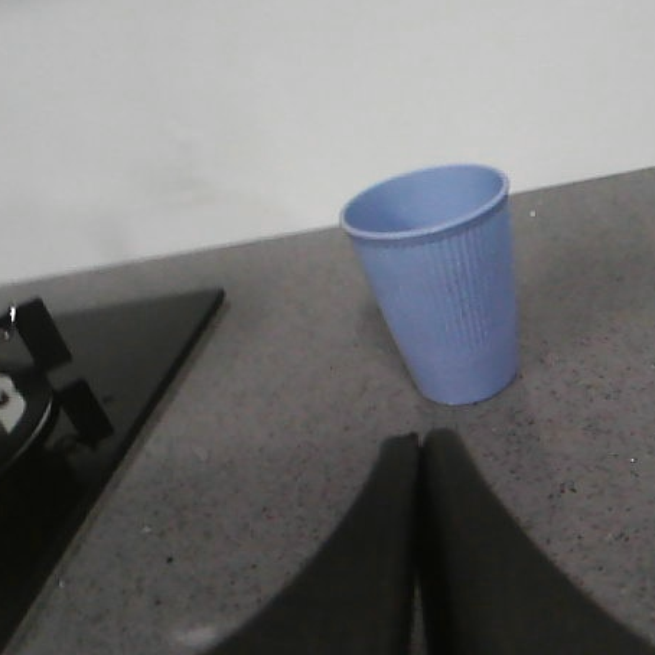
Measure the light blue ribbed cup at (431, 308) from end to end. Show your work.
Actual size: about 11.9 cm
Edge pixels: (422, 169), (437, 401)
Apparent size = sqrt((437 - 422)^2 + (401 - 169)^2) = 232 px
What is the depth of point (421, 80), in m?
0.545
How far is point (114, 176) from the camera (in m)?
0.603
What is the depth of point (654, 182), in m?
0.541
